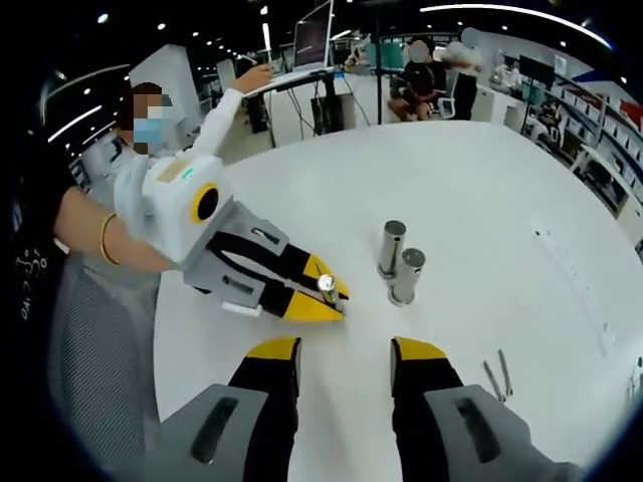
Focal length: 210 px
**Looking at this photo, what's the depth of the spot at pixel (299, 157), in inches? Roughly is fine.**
17

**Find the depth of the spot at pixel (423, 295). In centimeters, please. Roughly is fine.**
20

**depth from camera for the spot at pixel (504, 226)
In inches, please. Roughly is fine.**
10

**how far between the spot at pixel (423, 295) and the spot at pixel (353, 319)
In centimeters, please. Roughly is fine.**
8

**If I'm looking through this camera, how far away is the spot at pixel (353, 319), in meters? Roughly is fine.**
0.20

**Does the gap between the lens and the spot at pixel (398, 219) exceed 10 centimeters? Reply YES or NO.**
YES

